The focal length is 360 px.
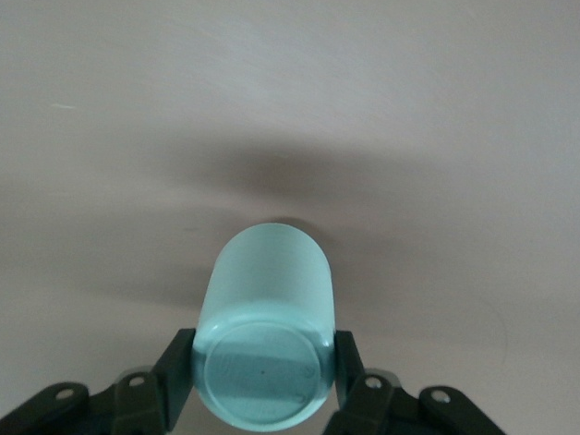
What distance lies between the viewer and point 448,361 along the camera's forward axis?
28.1 cm

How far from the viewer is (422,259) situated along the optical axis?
0.258 meters

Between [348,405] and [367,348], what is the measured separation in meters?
0.188

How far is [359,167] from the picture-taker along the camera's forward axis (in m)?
0.239

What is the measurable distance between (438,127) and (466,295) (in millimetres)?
126

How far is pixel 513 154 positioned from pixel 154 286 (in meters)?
0.267

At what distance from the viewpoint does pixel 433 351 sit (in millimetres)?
279

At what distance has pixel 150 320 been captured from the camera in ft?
0.888

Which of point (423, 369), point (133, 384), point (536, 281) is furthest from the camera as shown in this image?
point (423, 369)

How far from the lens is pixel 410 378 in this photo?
0.285m

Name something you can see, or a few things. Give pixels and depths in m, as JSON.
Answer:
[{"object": "mint-green cup", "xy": [266, 342], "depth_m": 0.130}]

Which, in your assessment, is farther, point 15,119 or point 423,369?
point 423,369

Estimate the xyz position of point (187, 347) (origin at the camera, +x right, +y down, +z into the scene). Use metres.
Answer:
(-0.041, 0.052, 0.141)

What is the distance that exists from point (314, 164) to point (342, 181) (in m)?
0.022

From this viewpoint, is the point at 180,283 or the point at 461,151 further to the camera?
the point at 180,283

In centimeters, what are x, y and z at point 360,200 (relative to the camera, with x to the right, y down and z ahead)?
(4.8, -1.1, 24.6)

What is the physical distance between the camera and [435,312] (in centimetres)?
26.9

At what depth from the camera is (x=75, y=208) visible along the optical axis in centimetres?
24.6
